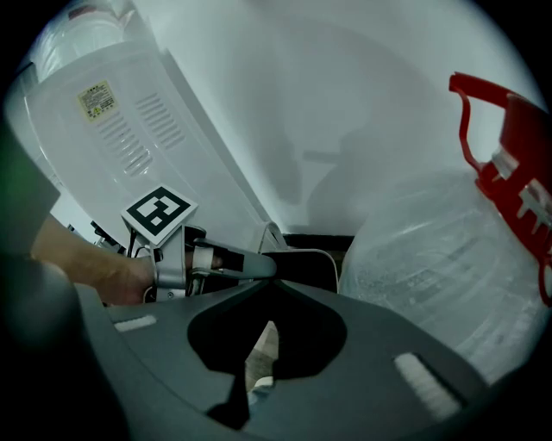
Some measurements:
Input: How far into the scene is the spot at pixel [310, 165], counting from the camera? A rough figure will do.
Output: In this image, the depth of the spot at pixel [310, 165] is roughly 26 cm.
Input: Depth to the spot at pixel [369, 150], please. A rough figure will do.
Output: In camera coordinates, the spot at pixel [369, 150] has a depth of 19 cm.
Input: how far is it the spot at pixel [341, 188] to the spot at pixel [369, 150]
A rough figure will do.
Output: The estimated distance from the spot at pixel [369, 150] to the spot at pixel [341, 188] is 10 cm.
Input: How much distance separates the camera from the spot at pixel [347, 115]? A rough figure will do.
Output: The spot at pixel [347, 115] is at a depth of 16 cm.
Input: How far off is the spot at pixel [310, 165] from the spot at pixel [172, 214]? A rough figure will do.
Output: A straight line from the spot at pixel [172, 214] to the spot at pixel [310, 165] would be 26 cm long.
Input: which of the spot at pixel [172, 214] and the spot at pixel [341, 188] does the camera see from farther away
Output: Between the spot at pixel [172, 214] and the spot at pixel [341, 188], the one lying at greater depth is the spot at pixel [341, 188].
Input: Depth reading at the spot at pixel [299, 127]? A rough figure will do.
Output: The spot at pixel [299, 127] is at a depth of 21 cm.
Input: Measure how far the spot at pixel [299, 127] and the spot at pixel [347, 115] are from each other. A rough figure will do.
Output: Straight-line distance, the spot at pixel [299, 127] to the spot at pixel [347, 115]: 8 cm.
